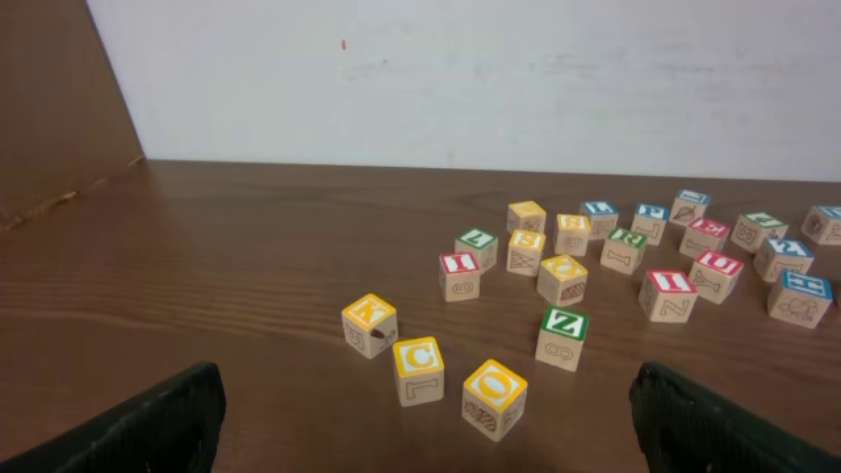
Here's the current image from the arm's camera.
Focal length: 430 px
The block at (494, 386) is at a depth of 10 in.
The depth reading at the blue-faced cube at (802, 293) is 13 in.
